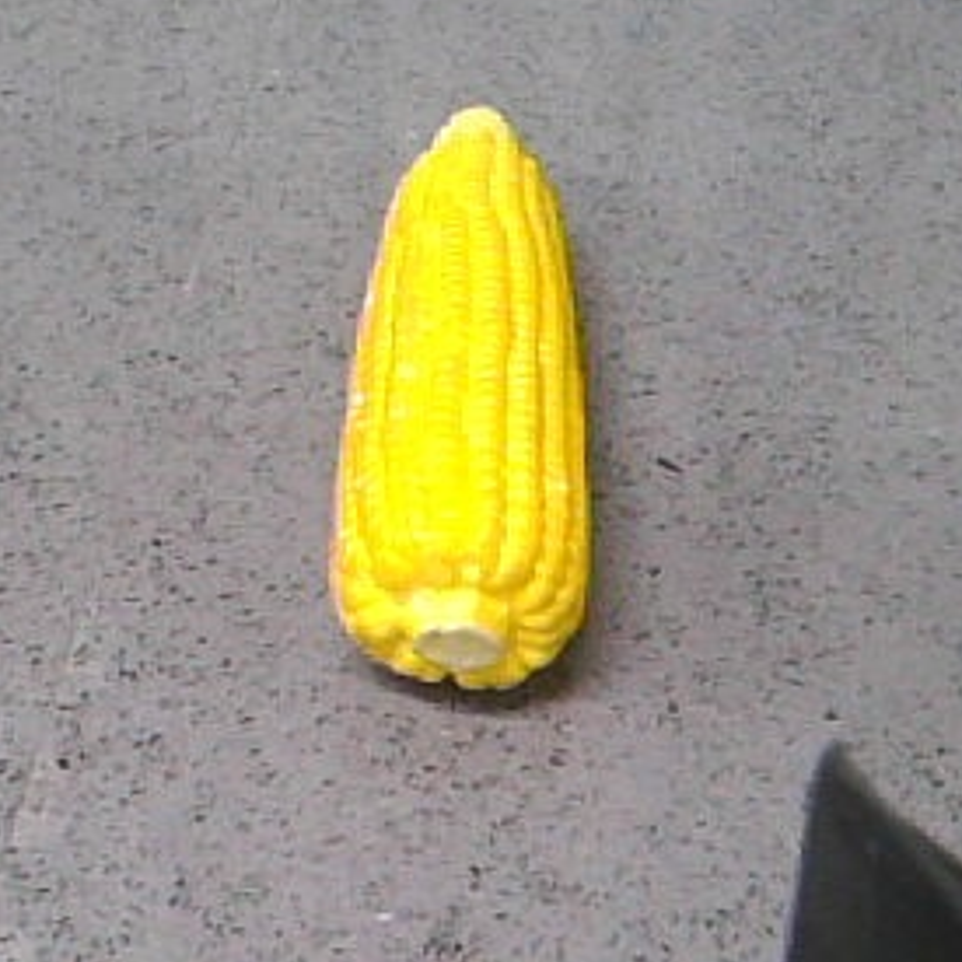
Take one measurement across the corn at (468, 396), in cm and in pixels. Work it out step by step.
Physical size ≈ 4.9 cm
Edge pixels: (351, 385), (581, 408)
Apparent size = √((581 − 351)² + (408 − 385)²) = 231 px
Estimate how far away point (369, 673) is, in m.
0.357
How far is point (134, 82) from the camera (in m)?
0.524
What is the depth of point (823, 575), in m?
0.372
